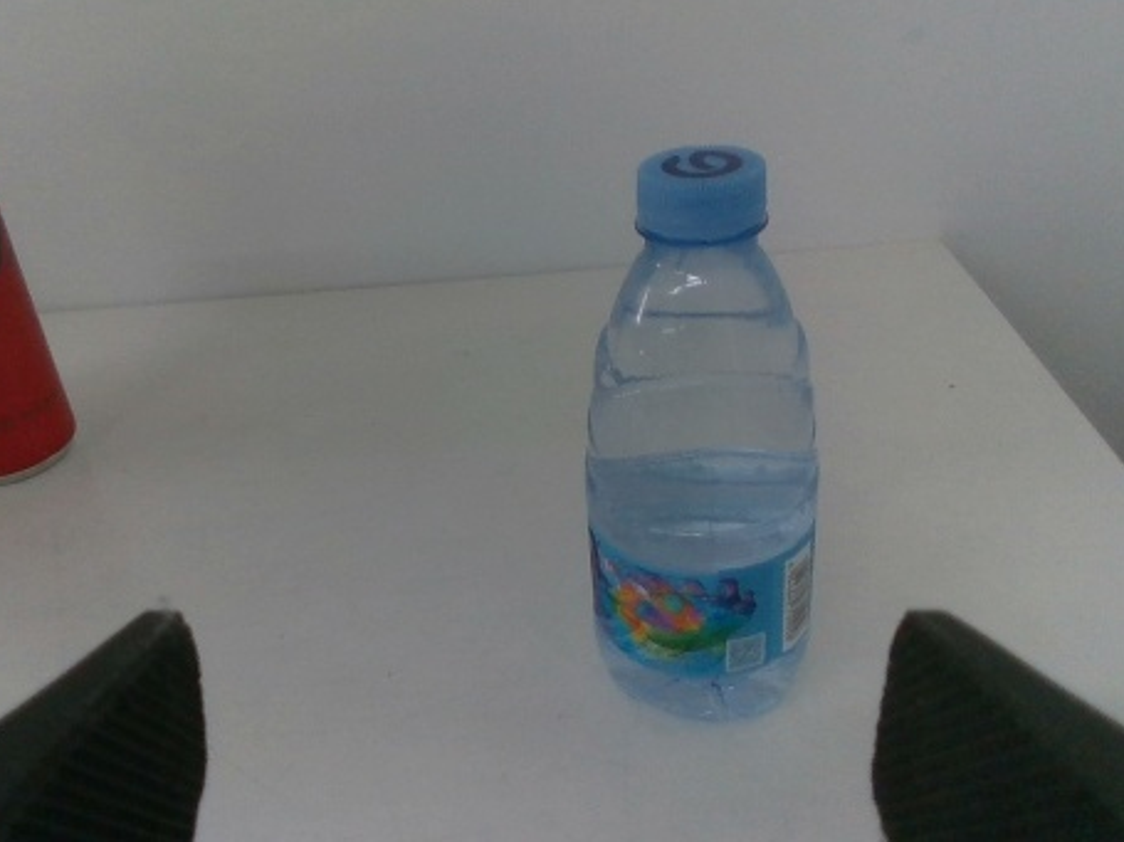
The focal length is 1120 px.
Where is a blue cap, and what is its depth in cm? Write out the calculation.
Location: (697, 183)
Opposite edges: (638, 193), (764, 193)
Apparent size = 764 − 638 = 126 px
Actual size ≈ 2.8 cm
Distance = focal length × actual size / apparent size = 1120 × 2.8 / 126 = 24.9 cm
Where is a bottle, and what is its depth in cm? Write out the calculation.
Location: (697, 418)
Opposite edges: (589, 432), (813, 432)
Apparent size = 813 − 589 = 224 px
Actual size ≈ 5.8 cm
Distance = focal length × actual size / apparent size = 1120 × 5.8 / 224 = 29.0 cm
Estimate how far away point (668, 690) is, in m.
0.320
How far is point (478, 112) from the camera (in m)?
0.594
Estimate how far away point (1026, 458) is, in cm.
43.3
